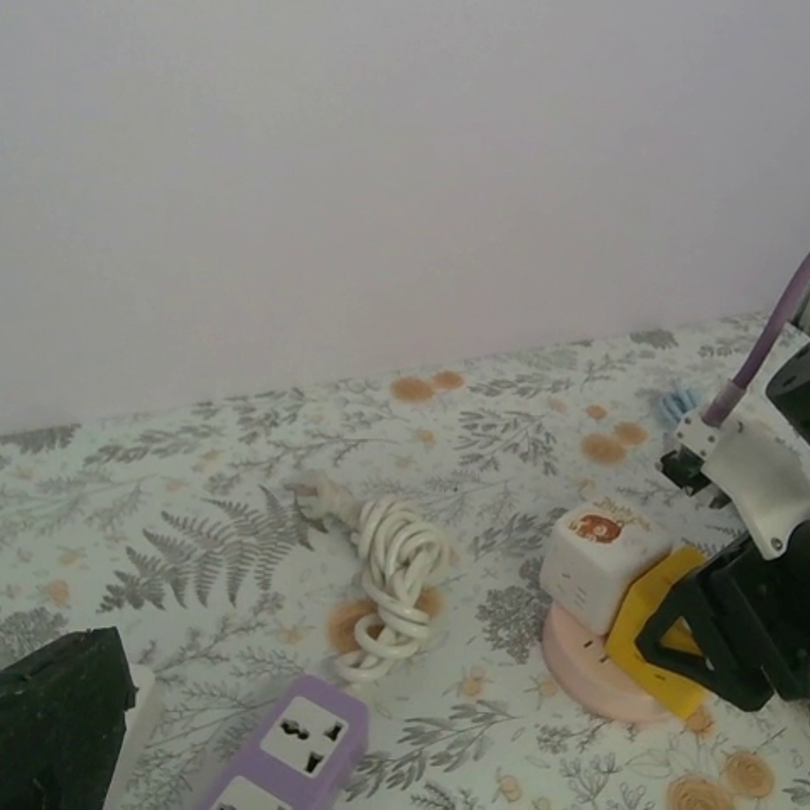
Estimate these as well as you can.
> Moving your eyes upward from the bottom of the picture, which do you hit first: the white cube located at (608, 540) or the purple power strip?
the purple power strip
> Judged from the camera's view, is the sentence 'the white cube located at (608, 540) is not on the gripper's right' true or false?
false
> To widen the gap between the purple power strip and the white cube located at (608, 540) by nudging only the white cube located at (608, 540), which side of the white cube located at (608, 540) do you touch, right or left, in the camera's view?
left
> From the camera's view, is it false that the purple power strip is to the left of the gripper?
no
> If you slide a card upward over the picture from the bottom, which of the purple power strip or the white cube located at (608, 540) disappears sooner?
the purple power strip
